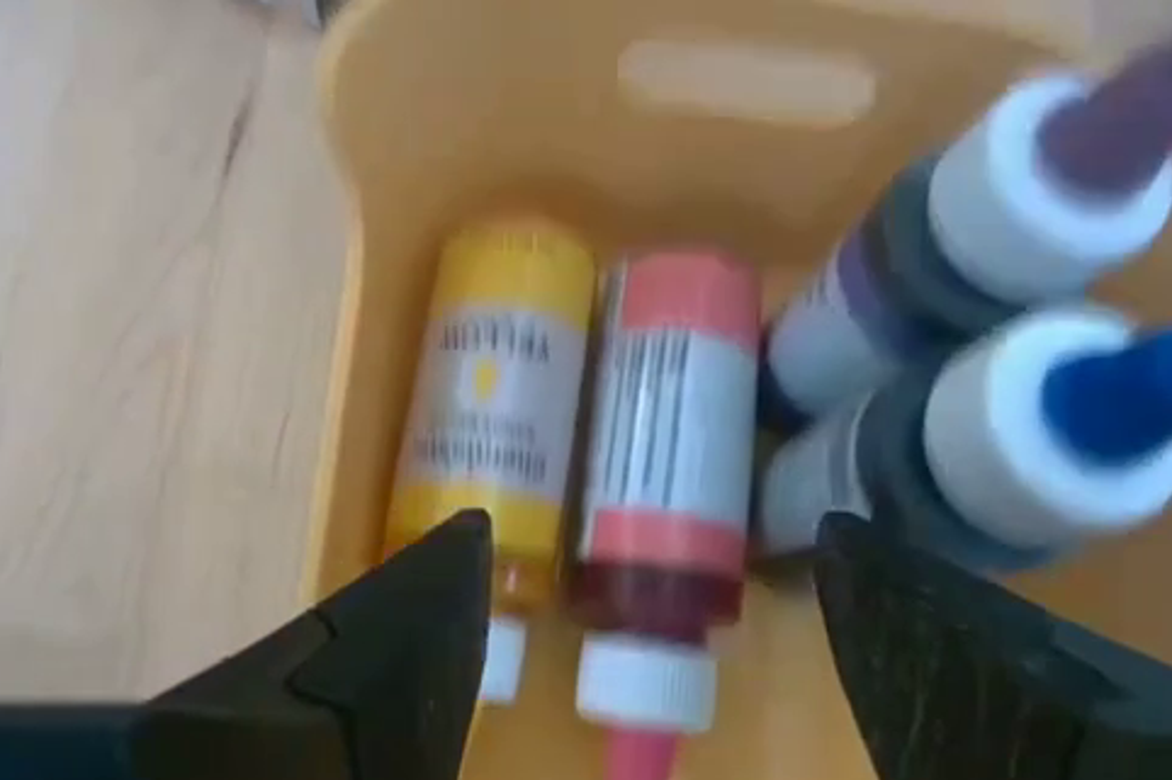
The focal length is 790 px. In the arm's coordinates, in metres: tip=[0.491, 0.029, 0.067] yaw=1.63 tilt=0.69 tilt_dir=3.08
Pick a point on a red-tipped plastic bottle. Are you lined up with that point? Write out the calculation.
Red-tipped plastic bottle: pixel (667, 489)
Going straight down, the gripper lands at: (615, 600)
Gap right in the image ≈ 0.009 m
Gap up in the image ≈ 0.020 m
Image right, in the arm's axes = (cos(yaw), sin(yaw)) = (cos(1.63), sin(1.63)) = (-0.059, 0.998)
Image up, in the arm's axes = (-sin(yaw), cos(yaw)) = (-0.998, -0.059)
Move = gap right × image right + gap up × image up = 0.009 × (-0.059, 0.998) + 0.020 × (-0.998, -0.059) = (-0.020, 0.008) m
Goal = tip + move = (0.491, 0.029) + (-0.020, 0.008) = (0.471, 0.037) m
Distance to move = √((-0.020)² + 0.008²) = 0.022 m
Lined up (within 0.02 m)? 0.022 ≥ 0.02, so no
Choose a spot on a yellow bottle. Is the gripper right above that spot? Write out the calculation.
Yellow bottle: pixel (499, 372)
Going straight down, the gripper lands at: (615, 600)
Gap right in the image ≈ -0.023 m
Gap up in the image ≈ 0.042 m
Image right, in the arm's axes = (cos(yaw), sin(yaw)) = (cos(1.63), sin(1.63)) = (-0.059, 0.998)
Image up, in the arm's axes = (-sin(yaw), cos(yaw)) = (-0.998, -0.059)
Move = gap right × image right + gap up × image up = -0.023 × (-0.059, 0.998) + 0.042 × (-0.998, -0.059) = (-0.041, -0.025) m
Goal = tip + move = (0.491, 0.029) + (-0.041, -0.025) = (0.450, 0.004) m
Distance to move = √((-0.041)² + (-0.025)²) = 0.048 m
Lined up (within 0.02 m)? 0.048 ≥ 0.02, so no
